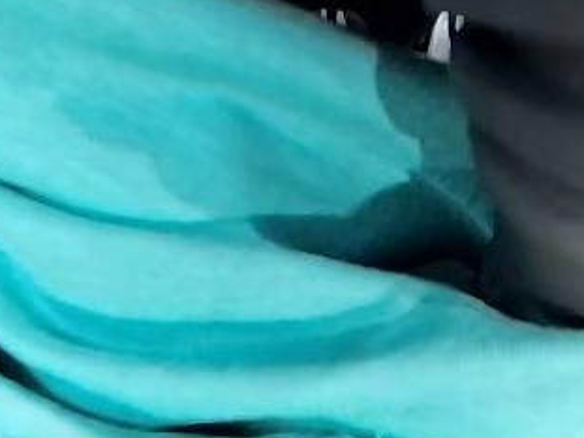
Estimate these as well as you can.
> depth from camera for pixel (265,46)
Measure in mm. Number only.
75
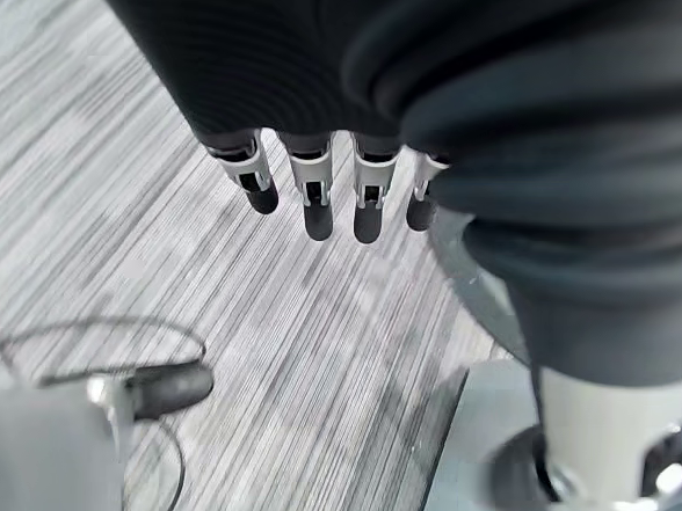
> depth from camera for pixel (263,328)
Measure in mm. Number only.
523
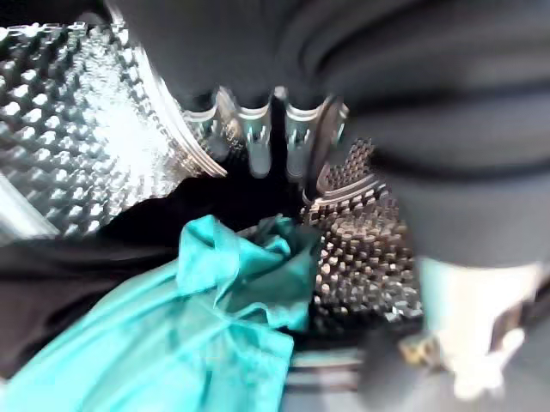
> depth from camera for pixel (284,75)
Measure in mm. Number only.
76
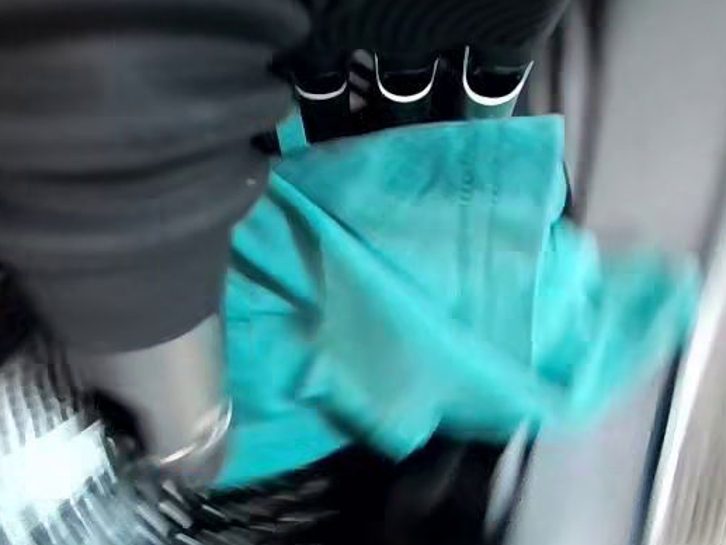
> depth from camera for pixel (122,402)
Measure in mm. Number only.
80
